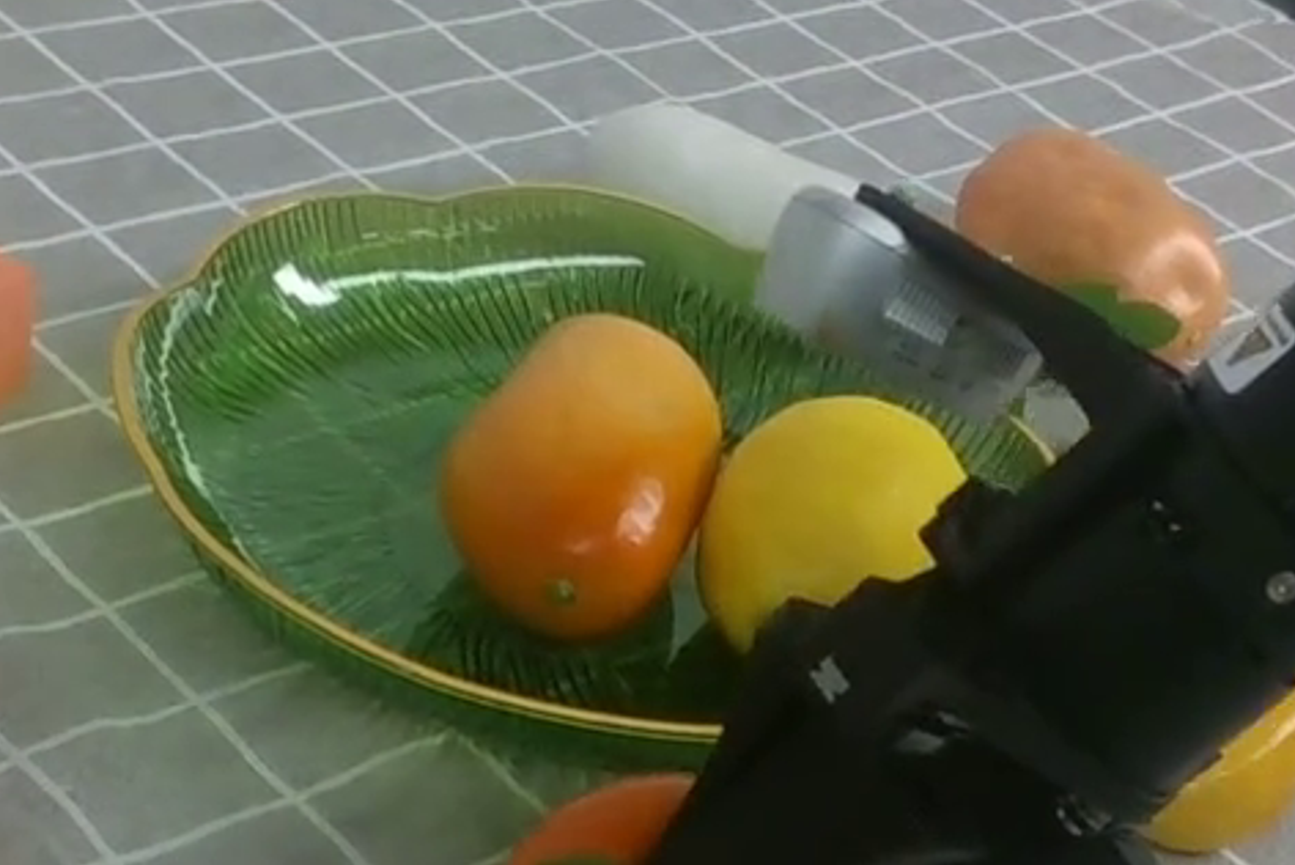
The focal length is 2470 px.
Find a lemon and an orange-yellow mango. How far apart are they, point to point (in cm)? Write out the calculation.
Lemon: pixel (829, 512), depth ≈ 61.1 cm
Orange-yellow mango: pixel (583, 470), depth ≈ 61.9 cm
Difference in the image plane ≈ 6.2 cm
Depth difference = 61.9 - 61.1 = 0.8 cm
Distance = √(difference in the image plane² + depth difference²) = √(6.2² + 0.8²) = 6.3 cm
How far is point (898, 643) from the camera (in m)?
0.421
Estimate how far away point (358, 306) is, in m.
0.729
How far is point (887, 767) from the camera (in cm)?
41.6
